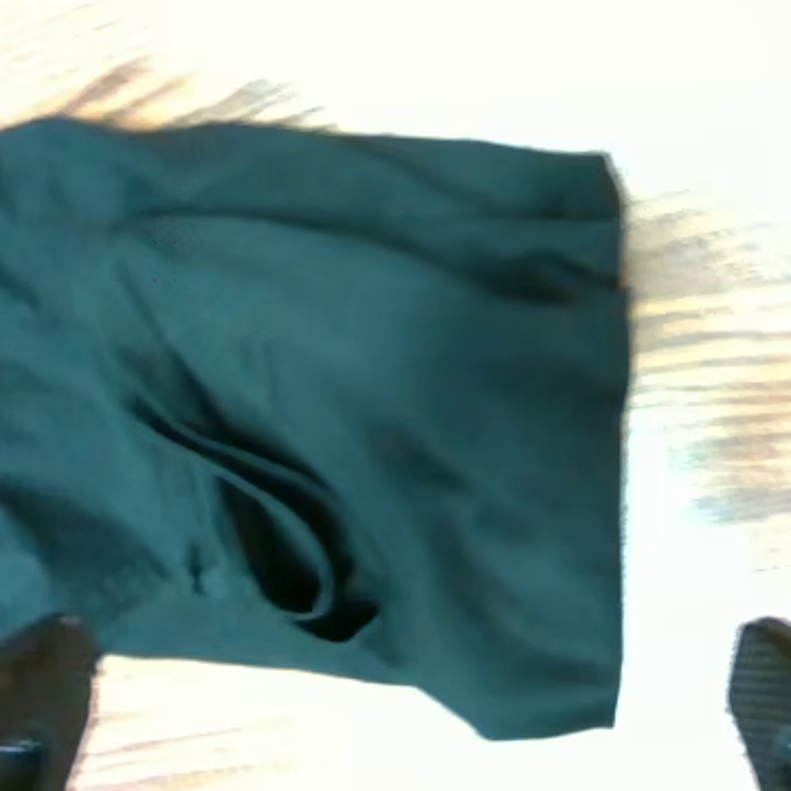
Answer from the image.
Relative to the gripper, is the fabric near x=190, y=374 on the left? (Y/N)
Y

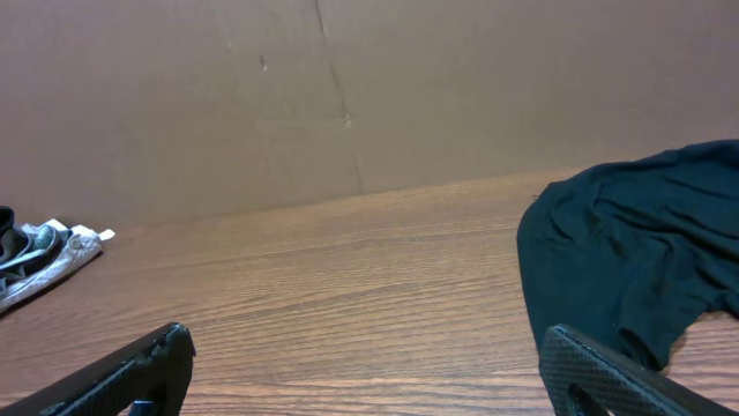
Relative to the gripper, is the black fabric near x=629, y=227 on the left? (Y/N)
N

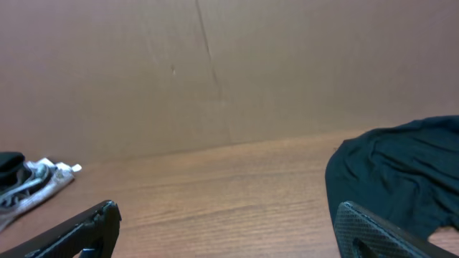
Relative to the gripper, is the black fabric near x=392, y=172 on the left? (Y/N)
N

